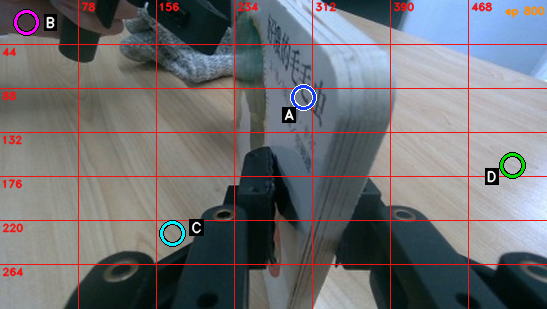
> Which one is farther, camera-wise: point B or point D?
point D
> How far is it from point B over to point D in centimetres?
39.1cm
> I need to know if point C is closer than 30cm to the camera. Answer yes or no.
yes
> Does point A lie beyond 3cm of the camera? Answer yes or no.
yes
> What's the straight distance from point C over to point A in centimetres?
13.6cm
